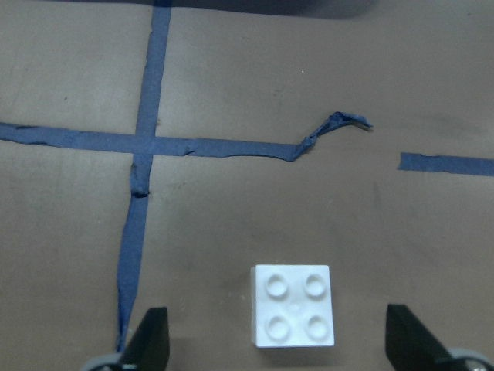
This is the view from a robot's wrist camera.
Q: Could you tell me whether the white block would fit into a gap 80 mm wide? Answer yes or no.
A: yes
